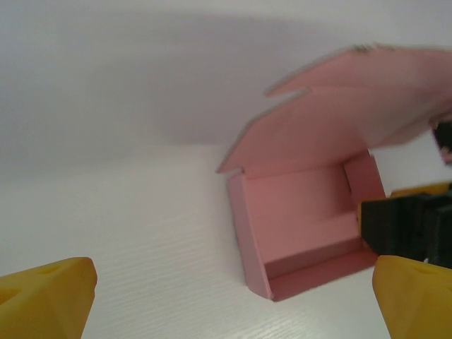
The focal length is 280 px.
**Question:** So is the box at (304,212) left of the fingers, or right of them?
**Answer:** Right, I think.

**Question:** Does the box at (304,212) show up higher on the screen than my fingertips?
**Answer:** Yes.

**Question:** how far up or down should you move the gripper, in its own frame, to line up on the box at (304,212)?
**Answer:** You'd move 0.10 m down.

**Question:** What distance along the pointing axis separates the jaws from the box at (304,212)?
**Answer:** 0.17 m forward.

